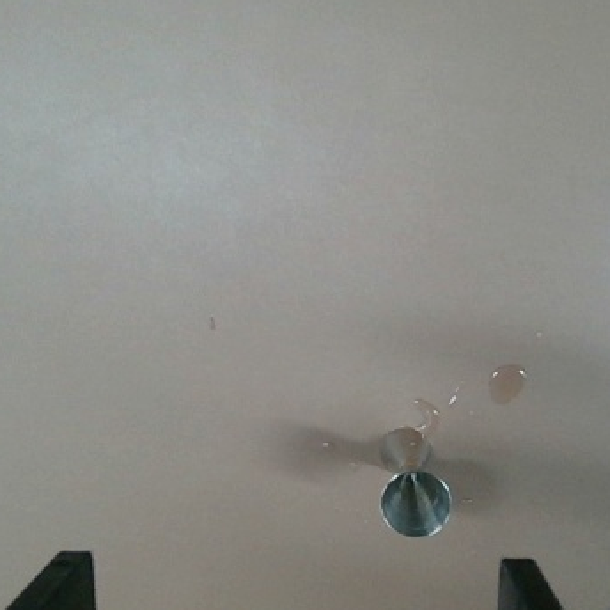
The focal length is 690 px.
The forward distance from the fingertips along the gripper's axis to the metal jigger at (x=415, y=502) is 31 cm.
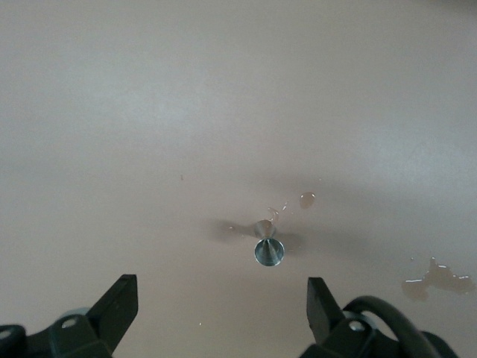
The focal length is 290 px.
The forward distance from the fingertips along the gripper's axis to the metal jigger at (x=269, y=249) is 31 cm.
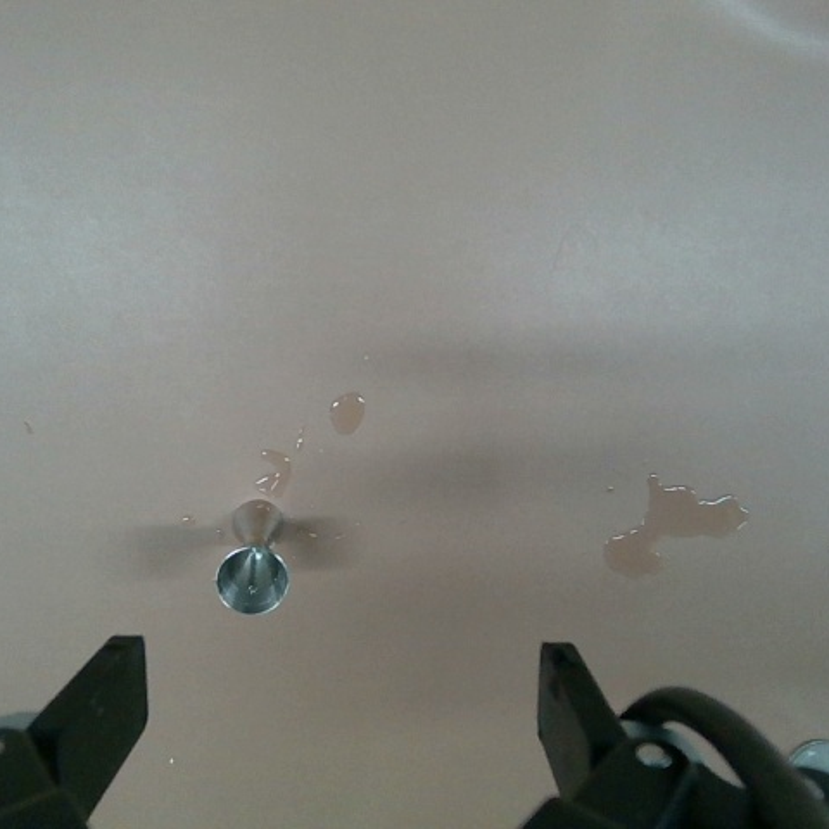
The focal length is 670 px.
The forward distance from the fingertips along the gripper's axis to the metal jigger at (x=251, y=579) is 29 cm.
